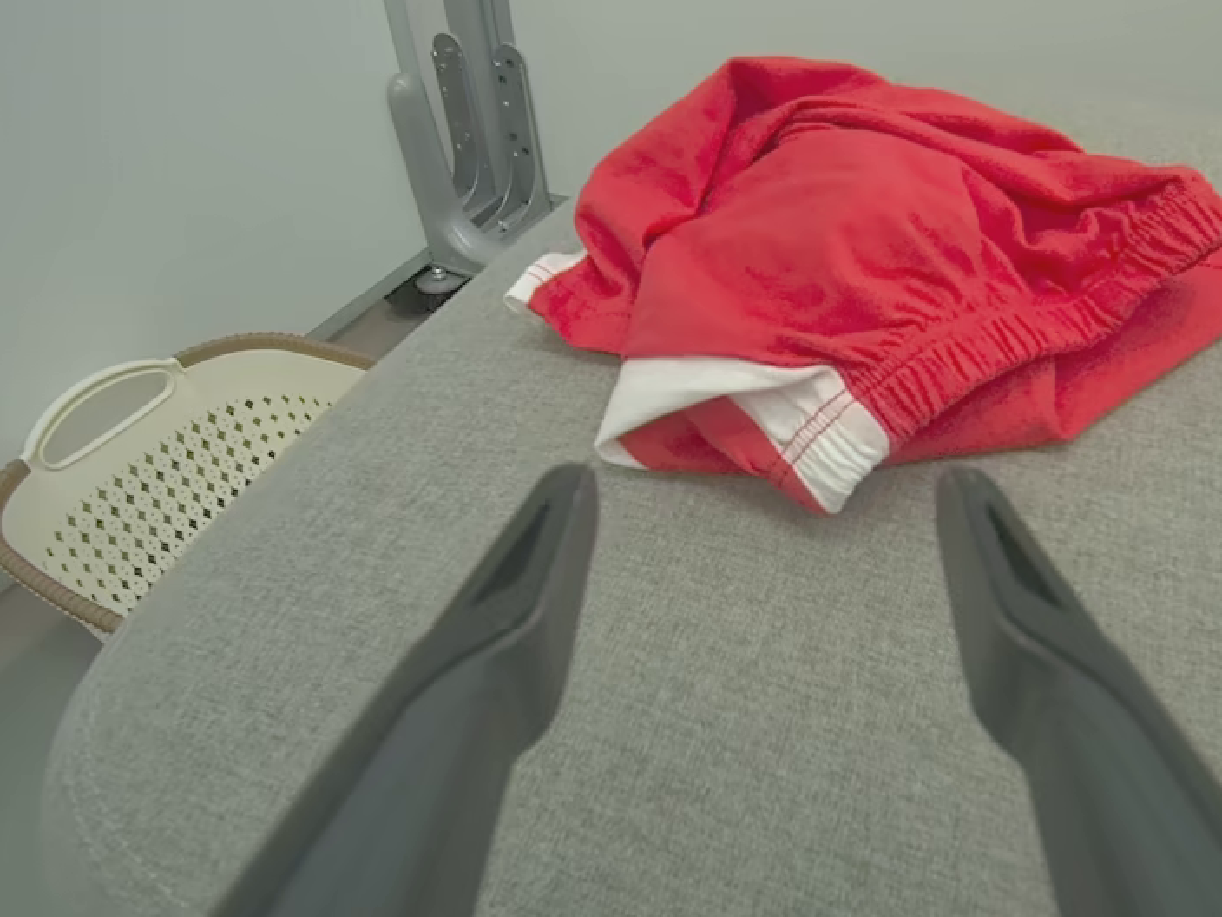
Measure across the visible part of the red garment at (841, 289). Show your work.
Real span ≈ 18.9 cm
Endpoints: (577, 227), (1170, 368)
Span in pixels = √((1170 − 577)² + (368 − 227)²) = 610 px
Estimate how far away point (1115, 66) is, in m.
0.662
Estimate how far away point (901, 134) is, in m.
0.261
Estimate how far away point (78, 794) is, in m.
0.192
